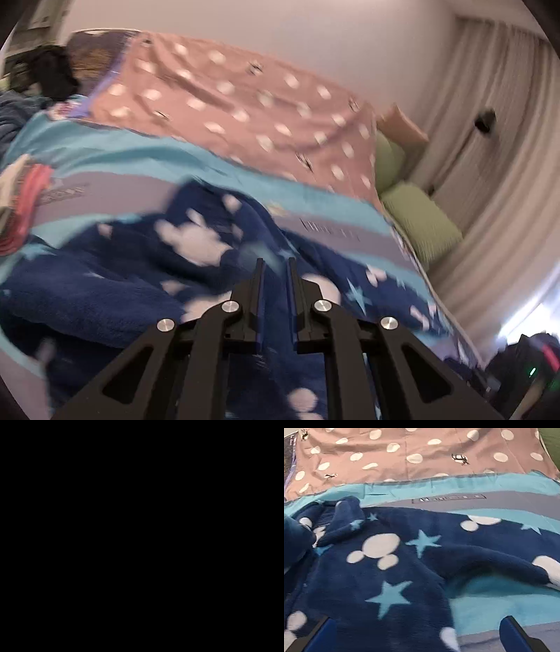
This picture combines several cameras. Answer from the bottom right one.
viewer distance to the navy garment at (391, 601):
20.1 cm
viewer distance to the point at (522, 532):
28.1 cm
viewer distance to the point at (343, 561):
27.9 cm
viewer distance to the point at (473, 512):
36.3 cm
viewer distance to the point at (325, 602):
20.9 cm
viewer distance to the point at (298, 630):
17.0 cm
